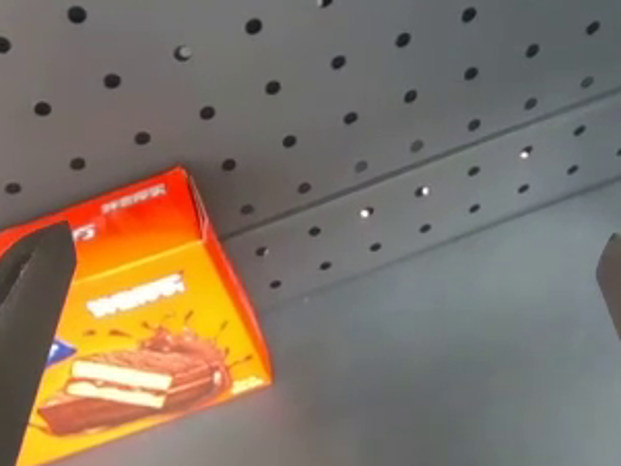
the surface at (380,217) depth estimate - 30.0 centimeters
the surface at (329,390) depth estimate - 28.7 centimeters
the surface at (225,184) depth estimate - 26.1 centimeters
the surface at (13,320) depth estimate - 9.7 centimeters
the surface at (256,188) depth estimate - 26.6 centimeters
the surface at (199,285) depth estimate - 23.2 centimeters
